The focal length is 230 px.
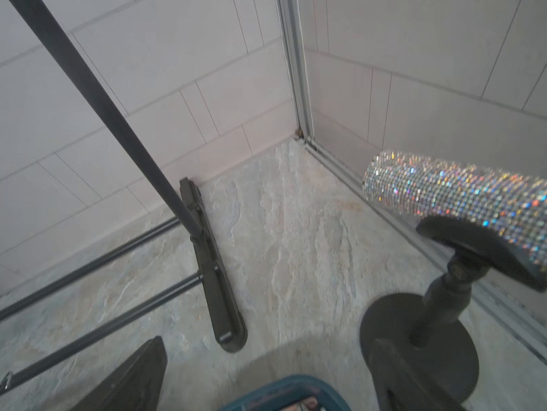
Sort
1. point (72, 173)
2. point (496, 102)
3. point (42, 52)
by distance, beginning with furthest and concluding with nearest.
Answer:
point (72, 173) → point (42, 52) → point (496, 102)

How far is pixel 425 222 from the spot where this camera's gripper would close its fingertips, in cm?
10.5

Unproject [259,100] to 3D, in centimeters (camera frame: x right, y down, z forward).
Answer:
(-3.5, -23.1, 56.0)

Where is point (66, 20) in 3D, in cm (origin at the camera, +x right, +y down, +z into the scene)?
(-32.2, -26.9, 36.4)

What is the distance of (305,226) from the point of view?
41.3cm

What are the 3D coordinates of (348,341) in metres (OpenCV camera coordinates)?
(0.092, 0.158, 0.281)

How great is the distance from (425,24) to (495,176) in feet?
0.67

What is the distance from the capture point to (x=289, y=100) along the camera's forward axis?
1.927 feet

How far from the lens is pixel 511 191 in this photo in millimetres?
103

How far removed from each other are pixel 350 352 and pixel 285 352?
8.0cm

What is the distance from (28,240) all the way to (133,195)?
0.23 metres

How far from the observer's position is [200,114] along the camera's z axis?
51.8 centimetres

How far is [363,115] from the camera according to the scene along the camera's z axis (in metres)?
0.38

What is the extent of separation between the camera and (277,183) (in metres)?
0.51

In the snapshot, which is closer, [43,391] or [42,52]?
[43,391]

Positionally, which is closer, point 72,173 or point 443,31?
point 443,31

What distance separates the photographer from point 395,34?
0.901 ft

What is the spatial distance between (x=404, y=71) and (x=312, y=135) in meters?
0.30

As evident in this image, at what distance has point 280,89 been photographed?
56.2cm

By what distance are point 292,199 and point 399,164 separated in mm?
320

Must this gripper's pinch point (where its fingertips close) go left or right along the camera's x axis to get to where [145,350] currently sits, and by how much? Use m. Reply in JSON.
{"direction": "left", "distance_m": 0.045}

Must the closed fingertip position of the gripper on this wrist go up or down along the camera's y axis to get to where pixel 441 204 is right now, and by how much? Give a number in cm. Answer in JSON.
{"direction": "up", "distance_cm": 5.5}

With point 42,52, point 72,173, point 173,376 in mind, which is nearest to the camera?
point 173,376

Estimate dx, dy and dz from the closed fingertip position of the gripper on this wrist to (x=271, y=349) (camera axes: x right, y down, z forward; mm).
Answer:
(-1, 123, 205)

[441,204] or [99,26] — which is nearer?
[441,204]

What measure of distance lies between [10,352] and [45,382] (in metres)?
0.14

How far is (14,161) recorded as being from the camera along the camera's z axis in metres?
0.41
